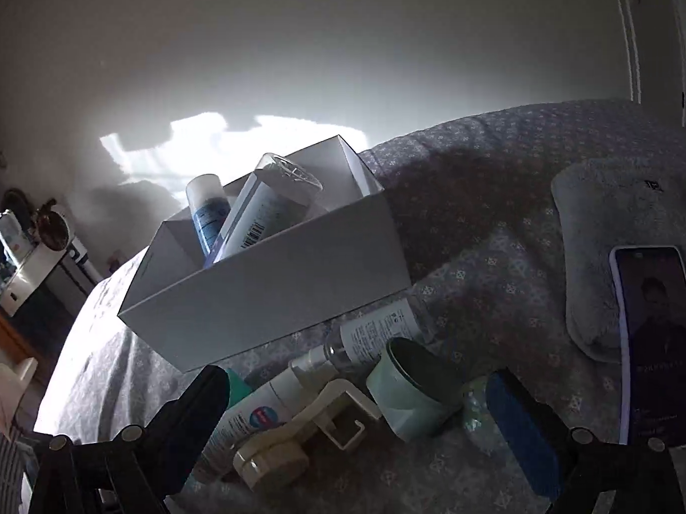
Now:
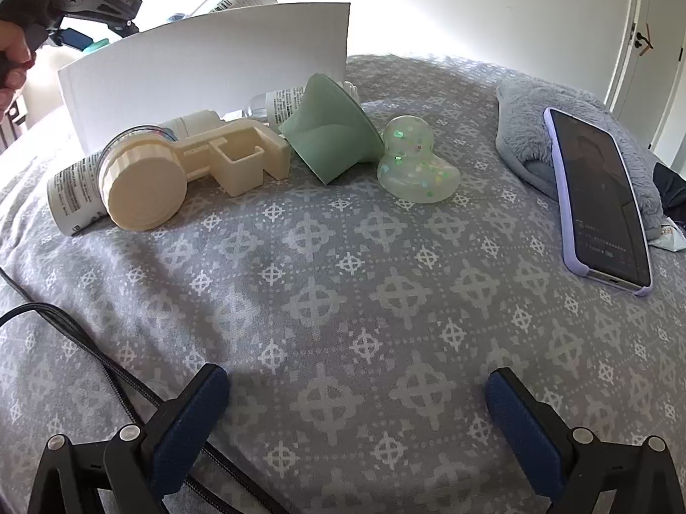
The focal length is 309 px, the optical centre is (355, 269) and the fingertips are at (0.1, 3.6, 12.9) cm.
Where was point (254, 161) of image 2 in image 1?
[359, 438]
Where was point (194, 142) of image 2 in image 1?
[303, 425]
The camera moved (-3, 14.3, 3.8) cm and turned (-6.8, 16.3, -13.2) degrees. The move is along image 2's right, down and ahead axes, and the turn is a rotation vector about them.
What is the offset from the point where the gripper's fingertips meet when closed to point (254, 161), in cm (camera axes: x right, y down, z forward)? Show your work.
In image 1: (359, 438)
Lens distortion: too large to triangulate
Depth by eye ≈ 15.4 cm
Right of the camera ≈ -5.5 cm
Down from the camera ≈ -5.9 cm
Offset = (right, down, depth) - fingertips = (-5.5, -5.9, 15.4) - (0.1, 3.6, 12.9) = (-5.6, -9.5, 2.5) cm
Between the fingers? no
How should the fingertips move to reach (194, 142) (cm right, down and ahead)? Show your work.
In image 1: (303, 425)
Lens distortion: too large to triangulate
Depth by eye ≈ 14.6 cm
Right of the camera ≈ -9.1 cm
Down from the camera ≈ -7.1 cm
Offset = (right, down, depth) - fingertips = (-9.1, -7.1, 14.6) - (0.1, 3.6, 12.9) = (-9.2, -10.7, 1.7) cm
Between the fingers? no
